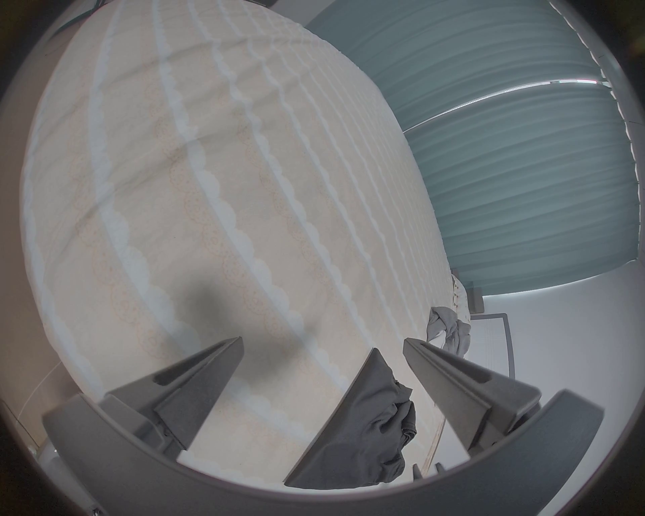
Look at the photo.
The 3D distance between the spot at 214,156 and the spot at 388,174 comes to 44 centimeters.
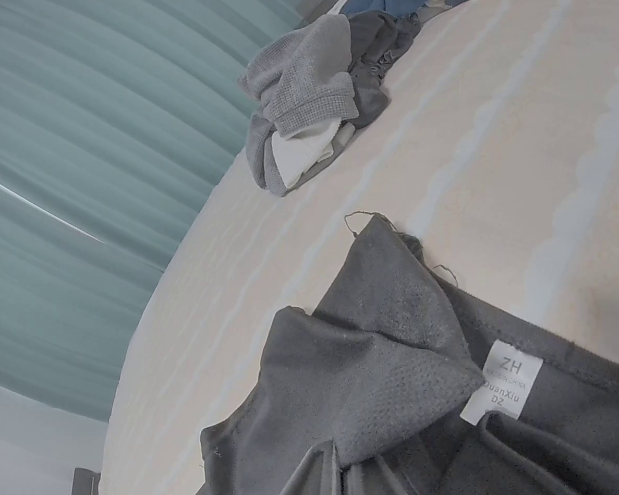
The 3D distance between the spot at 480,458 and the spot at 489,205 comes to 11 centimeters.
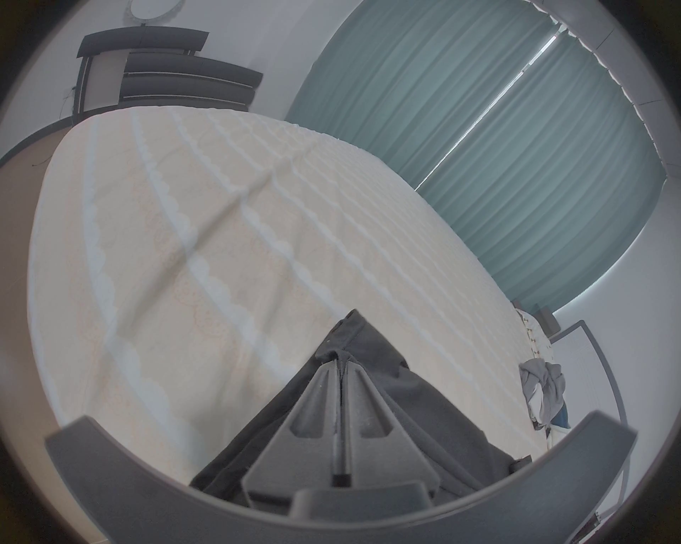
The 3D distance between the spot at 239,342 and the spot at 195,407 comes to 5 centimeters.
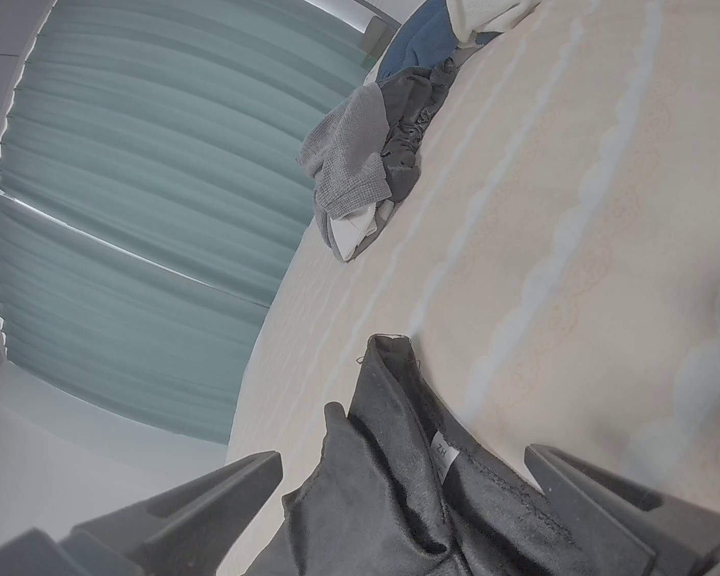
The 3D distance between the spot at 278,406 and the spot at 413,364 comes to 38 centimeters.
